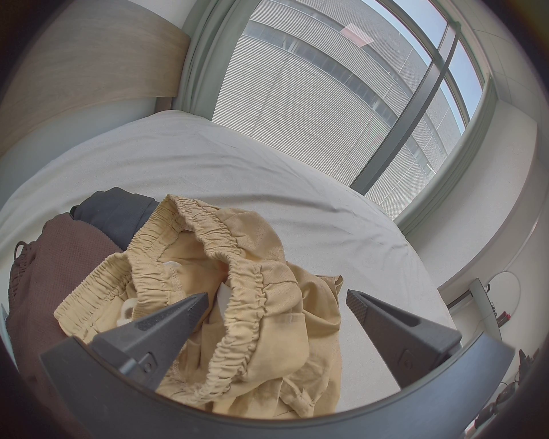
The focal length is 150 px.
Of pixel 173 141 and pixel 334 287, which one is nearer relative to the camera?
pixel 334 287

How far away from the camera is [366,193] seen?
122.3cm

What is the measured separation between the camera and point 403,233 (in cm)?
140.3

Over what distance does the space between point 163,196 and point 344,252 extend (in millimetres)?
448

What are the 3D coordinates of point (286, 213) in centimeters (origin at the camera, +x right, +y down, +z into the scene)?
(3.3, -1.5, 38.4)

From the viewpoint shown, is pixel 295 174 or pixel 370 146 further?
pixel 370 146

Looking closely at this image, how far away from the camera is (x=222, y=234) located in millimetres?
120

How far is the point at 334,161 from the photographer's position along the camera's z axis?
114.4 centimetres

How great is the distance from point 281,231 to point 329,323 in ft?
0.677

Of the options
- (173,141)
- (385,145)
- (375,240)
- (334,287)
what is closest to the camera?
(334,287)

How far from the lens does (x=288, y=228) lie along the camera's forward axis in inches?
13.52

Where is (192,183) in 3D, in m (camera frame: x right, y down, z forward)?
(-0.180, -0.079, 0.295)

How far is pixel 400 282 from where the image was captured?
0.413 m

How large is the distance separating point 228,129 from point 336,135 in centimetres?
79.3

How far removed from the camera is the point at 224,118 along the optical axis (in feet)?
2.794

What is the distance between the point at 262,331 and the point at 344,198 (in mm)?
845

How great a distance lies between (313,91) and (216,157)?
87.4 centimetres

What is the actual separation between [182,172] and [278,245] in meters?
0.303

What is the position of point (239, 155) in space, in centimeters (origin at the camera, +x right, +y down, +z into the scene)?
(-13.2, -24.7, 53.4)

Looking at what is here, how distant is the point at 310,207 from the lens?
0.474m

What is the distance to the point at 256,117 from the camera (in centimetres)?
87.6

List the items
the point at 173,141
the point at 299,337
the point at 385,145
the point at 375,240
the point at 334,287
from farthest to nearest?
the point at 385,145
the point at 375,240
the point at 173,141
the point at 334,287
the point at 299,337

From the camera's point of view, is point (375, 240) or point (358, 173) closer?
point (375, 240)
